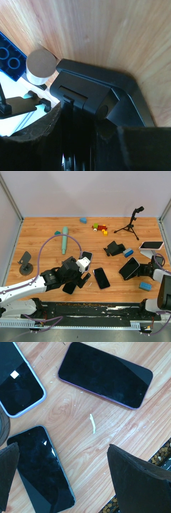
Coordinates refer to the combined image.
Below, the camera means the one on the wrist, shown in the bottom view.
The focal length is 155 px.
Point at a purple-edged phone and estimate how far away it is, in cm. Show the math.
Position in the image: (105, 375)
Endpoints: (63, 358), (146, 392)
Size in the image = √((146 - 63)² + (392 - 358)²) = 90 px
Real size ≈ 14.6 cm
Distance from the camera = focal length · real size / size in the image = 155 · 14.6 / 90 = 25.1 cm
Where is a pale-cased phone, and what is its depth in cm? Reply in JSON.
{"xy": [6, 376], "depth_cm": 25.4}
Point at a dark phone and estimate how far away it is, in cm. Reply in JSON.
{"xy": [40, 482], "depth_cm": 25.5}
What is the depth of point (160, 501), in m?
0.070
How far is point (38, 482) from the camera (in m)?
0.255
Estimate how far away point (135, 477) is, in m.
0.093
